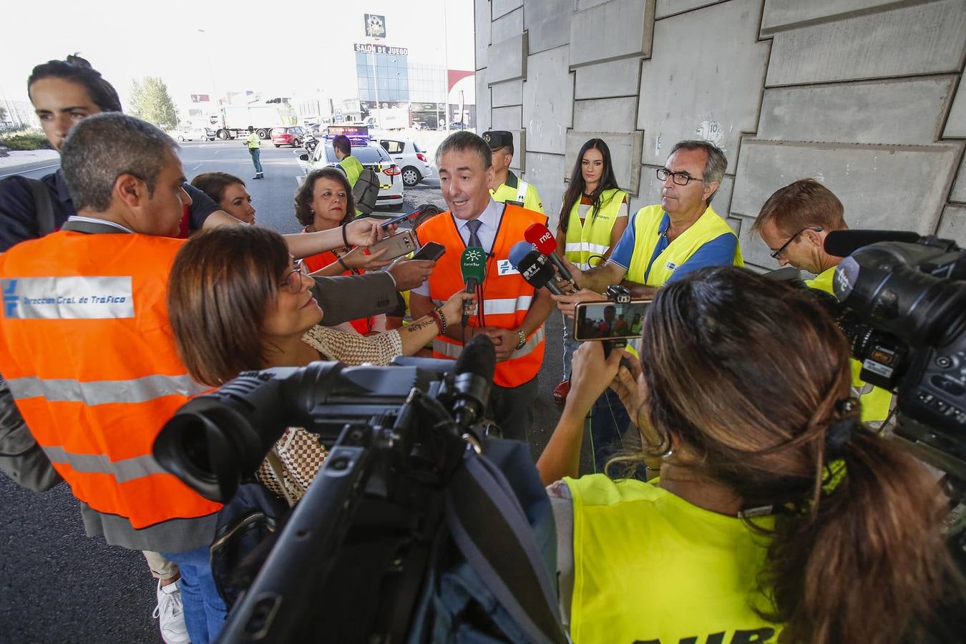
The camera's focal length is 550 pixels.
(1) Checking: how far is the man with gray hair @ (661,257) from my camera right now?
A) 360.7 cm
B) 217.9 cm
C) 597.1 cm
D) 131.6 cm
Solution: B)
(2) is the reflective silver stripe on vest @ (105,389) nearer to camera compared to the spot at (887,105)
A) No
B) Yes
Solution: B)
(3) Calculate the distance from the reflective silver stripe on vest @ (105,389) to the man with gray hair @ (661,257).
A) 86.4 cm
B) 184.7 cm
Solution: B)
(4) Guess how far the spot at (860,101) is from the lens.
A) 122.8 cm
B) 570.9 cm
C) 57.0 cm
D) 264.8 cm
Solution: D)
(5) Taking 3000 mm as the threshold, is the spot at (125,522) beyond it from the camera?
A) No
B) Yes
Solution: A)
